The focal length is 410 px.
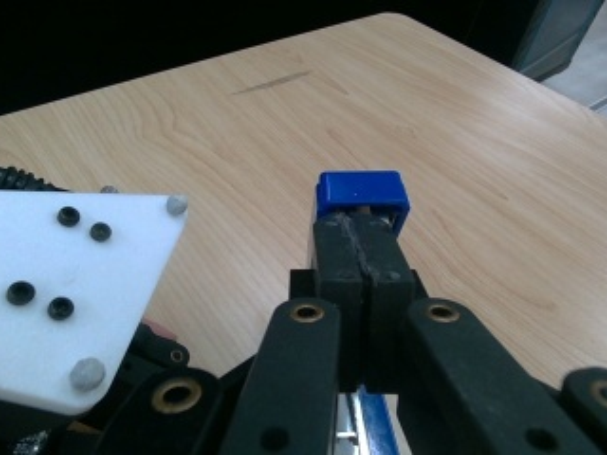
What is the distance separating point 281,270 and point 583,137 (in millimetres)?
308

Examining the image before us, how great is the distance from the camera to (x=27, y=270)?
7.5 cm

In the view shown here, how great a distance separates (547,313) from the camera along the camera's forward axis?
24.1 centimetres

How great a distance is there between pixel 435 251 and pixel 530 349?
0.08 meters

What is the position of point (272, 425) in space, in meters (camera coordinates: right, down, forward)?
(-0.004, 0.024, 0.049)

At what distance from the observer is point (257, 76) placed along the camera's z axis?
0.40 meters

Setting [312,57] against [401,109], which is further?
[312,57]

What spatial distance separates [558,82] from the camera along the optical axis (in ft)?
5.58

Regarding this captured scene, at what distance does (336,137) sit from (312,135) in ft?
0.07

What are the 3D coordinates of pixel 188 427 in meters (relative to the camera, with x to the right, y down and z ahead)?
(-0.014, 0.025, 0.052)

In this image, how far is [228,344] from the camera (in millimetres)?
220

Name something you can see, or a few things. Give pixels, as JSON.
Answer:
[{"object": "raised lid", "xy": [361, 194]}]

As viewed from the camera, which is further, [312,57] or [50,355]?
[312,57]

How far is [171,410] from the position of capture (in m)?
0.06

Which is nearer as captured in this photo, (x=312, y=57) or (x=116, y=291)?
(x=116, y=291)

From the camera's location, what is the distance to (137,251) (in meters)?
0.09

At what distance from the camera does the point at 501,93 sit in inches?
15.93

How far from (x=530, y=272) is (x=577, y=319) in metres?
0.04
